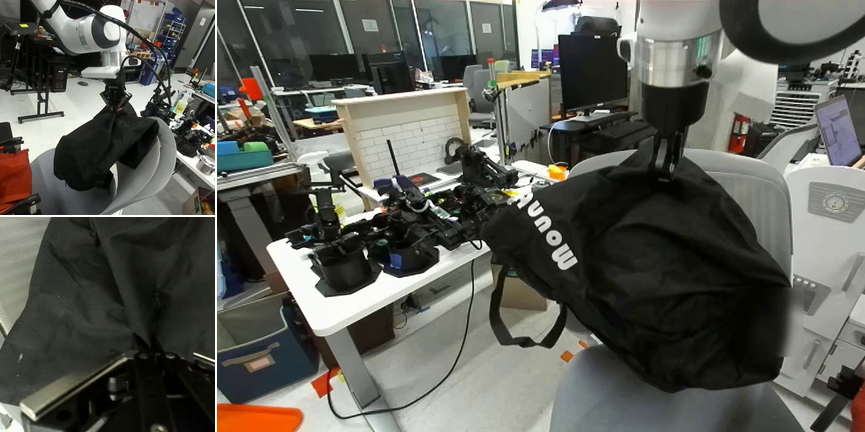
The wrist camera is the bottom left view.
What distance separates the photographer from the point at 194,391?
0.295 feet

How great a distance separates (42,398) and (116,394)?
0.152 ft

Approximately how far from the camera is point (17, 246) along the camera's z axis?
0.311 metres

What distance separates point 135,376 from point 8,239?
28.5 centimetres

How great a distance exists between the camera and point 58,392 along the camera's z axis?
0.095 meters

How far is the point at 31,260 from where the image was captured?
1.078ft

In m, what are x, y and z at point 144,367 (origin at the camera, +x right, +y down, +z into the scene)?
(0.019, 0.022, 0.112)

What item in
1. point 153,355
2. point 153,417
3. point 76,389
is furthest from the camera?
point 153,355

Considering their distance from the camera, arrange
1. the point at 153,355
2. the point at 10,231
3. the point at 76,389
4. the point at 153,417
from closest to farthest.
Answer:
1. the point at 153,417
2. the point at 76,389
3. the point at 153,355
4. the point at 10,231

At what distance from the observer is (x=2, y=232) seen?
0.293m

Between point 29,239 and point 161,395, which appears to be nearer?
point 161,395

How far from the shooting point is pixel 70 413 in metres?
0.087

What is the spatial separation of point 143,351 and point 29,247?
271 mm

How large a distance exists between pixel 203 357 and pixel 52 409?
0.086m

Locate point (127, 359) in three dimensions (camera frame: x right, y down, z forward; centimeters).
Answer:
(1.2, 2.0, 12.5)

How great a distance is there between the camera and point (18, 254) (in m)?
0.313

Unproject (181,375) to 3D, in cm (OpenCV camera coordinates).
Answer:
(3.4, 2.4, 10.1)

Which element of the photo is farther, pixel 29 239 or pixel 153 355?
pixel 29 239

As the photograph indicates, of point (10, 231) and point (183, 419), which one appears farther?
point (10, 231)

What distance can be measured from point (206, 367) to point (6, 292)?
27.1 centimetres

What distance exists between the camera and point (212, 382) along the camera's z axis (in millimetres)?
113

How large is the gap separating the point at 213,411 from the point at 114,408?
0.055 meters

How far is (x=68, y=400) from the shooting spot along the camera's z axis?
9.0 cm
